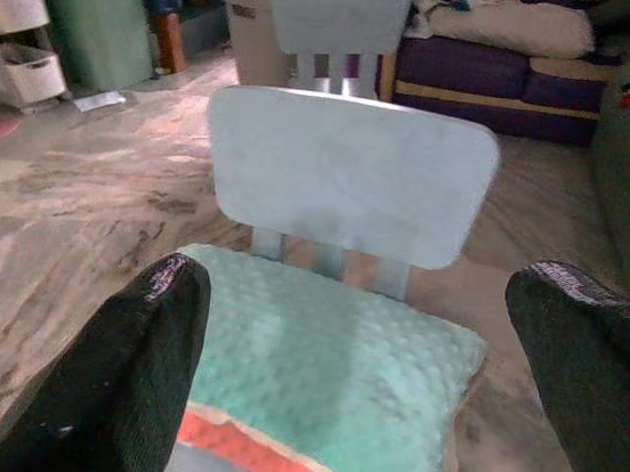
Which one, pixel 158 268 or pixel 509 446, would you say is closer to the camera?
pixel 158 268

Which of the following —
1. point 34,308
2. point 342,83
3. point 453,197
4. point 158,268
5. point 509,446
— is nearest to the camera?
point 158,268

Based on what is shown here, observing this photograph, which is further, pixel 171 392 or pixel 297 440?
pixel 297 440

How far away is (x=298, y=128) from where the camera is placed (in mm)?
597

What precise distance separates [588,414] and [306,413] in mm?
409

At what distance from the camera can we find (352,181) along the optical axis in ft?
1.966

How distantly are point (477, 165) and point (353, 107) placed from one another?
0.161 meters

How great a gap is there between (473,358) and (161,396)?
51.7 centimetres

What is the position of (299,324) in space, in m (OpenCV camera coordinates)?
(-0.017, 0.098, 0.520)

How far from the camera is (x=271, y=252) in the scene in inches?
27.18

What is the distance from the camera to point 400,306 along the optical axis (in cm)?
56.7

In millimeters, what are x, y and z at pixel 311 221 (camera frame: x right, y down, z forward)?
(-5, -19, 644)

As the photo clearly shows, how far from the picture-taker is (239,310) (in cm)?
53.3

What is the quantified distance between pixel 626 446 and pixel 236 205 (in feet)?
2.081

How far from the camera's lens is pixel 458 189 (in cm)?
55.4

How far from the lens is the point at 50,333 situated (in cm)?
113.1

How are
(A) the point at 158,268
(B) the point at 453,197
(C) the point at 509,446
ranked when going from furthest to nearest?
(C) the point at 509,446, (B) the point at 453,197, (A) the point at 158,268

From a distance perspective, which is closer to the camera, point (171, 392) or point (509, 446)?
point (171, 392)

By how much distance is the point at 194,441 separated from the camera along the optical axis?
52.2cm

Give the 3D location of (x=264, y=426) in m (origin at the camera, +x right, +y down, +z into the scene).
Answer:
(-0.050, 0.188, 0.459)

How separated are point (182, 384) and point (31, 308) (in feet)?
4.319

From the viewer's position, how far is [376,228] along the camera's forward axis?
61.3 centimetres

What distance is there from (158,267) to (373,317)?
1.523 feet
